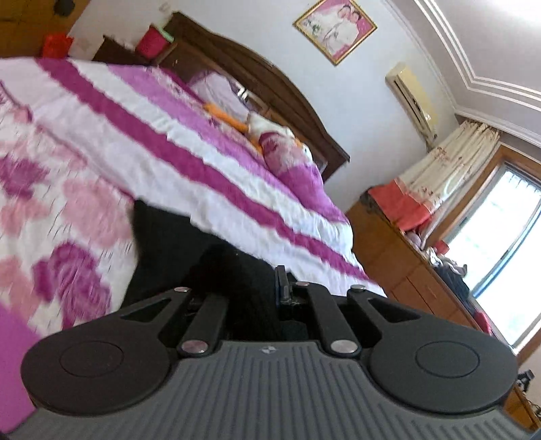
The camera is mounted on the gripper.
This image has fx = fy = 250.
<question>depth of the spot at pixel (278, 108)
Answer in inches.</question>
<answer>Somewhere near 82.7 inches.</answer>
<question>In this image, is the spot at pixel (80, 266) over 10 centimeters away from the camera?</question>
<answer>yes</answer>
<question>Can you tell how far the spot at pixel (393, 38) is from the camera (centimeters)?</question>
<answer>That's 189.1 centimeters.</answer>
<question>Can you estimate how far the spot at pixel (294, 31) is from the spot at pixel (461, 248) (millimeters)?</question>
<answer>Looks like 2545 millimeters.</answer>
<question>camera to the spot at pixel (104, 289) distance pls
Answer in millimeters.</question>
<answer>About 215 millimeters from the camera.</answer>
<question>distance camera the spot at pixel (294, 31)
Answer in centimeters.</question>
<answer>Depth: 180.2 centimeters.</answer>
